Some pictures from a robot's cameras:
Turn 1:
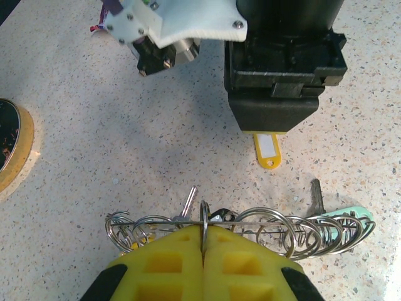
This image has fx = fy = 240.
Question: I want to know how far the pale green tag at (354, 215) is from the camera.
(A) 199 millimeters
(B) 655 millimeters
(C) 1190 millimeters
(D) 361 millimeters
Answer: (A) 199 millimeters

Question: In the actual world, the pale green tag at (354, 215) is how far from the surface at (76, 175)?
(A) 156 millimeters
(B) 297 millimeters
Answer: (B) 297 millimeters

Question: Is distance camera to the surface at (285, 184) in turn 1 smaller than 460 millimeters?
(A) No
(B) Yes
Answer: (B) Yes

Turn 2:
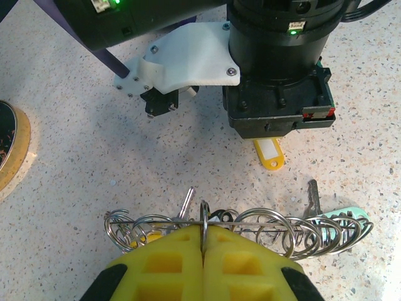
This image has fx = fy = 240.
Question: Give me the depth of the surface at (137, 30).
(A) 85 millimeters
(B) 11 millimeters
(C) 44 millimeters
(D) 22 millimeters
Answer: (A) 85 millimeters

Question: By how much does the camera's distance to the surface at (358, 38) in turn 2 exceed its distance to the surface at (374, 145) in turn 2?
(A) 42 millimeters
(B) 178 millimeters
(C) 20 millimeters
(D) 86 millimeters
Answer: (A) 42 millimeters

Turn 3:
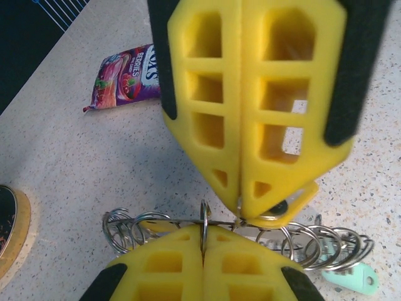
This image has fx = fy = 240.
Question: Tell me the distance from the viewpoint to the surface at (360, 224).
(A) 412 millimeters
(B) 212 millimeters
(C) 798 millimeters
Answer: (B) 212 millimeters

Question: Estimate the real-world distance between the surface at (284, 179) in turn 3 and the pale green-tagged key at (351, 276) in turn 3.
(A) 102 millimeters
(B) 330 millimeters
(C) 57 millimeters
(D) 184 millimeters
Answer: (D) 184 millimeters

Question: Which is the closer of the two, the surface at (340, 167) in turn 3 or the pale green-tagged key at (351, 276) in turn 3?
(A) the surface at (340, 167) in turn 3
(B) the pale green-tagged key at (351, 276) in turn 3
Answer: (B) the pale green-tagged key at (351, 276) in turn 3

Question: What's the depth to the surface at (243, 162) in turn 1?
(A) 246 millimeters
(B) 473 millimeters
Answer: (A) 246 millimeters

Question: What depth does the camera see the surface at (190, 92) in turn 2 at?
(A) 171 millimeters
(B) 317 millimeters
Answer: (A) 171 millimeters

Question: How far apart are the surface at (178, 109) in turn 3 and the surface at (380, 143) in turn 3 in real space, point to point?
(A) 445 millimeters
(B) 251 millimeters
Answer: (B) 251 millimeters

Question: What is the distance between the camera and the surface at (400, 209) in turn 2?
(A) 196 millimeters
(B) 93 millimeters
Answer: (A) 196 millimeters

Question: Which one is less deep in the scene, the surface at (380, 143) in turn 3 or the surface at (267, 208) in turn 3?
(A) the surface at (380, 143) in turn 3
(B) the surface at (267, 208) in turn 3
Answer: (B) the surface at (267, 208) in turn 3

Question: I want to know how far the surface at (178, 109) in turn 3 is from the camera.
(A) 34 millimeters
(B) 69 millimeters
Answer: (B) 69 millimeters

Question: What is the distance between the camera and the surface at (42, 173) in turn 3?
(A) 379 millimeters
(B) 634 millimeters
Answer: (A) 379 millimeters

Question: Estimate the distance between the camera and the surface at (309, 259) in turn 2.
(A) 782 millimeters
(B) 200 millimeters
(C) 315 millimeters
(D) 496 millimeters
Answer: (B) 200 millimeters

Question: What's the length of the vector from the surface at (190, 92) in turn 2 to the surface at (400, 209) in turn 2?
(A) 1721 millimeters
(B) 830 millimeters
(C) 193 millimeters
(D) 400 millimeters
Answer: (C) 193 millimeters

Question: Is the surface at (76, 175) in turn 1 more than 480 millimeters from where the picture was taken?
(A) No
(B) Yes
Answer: (A) No

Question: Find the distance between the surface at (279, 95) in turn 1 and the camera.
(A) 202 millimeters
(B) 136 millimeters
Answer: (B) 136 millimeters

